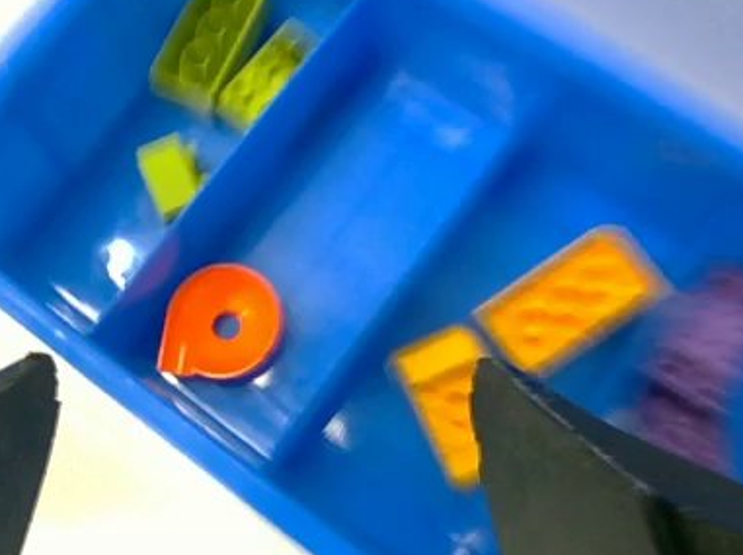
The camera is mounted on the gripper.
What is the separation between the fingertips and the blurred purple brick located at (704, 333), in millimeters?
213
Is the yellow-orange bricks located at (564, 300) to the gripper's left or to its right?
right
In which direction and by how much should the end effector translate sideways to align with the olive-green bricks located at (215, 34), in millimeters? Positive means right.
-29
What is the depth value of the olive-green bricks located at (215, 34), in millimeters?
334
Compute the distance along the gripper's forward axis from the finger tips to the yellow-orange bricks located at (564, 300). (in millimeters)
99
